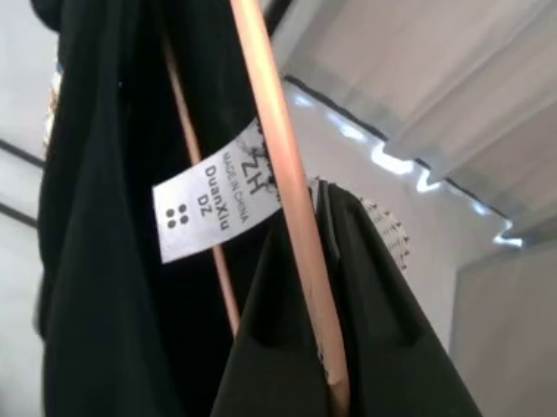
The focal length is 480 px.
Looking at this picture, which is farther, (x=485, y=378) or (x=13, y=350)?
(x=485, y=378)

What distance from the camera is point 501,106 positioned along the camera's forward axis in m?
1.398

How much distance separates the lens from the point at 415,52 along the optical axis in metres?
1.382

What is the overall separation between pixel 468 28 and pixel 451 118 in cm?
29.6

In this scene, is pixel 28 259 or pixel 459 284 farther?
pixel 459 284

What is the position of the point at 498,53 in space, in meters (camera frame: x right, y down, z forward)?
(0.593, -0.417, 1.276)

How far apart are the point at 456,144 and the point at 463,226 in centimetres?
30.7

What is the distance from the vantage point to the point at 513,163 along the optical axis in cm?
157.9

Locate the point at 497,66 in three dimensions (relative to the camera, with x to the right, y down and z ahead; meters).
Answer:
(0.604, -0.391, 1.309)

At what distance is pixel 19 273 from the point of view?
3.393 feet

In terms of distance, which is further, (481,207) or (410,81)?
(481,207)

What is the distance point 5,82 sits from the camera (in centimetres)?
119.8

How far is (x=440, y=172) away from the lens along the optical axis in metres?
1.637

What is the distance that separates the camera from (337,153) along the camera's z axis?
1.571 metres

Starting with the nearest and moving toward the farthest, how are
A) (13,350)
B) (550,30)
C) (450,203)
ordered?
(13,350) → (550,30) → (450,203)

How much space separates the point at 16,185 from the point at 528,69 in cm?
134.9

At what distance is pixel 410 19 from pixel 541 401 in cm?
103.5

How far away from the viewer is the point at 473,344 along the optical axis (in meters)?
1.380

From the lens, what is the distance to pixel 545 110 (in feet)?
4.437

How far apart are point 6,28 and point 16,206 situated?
1.714ft

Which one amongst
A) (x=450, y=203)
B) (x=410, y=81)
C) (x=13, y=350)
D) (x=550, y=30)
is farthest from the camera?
(x=450, y=203)

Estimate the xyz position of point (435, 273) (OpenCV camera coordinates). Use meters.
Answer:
(0.514, 0.215, 1.554)

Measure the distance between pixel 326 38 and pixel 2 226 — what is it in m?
1.018
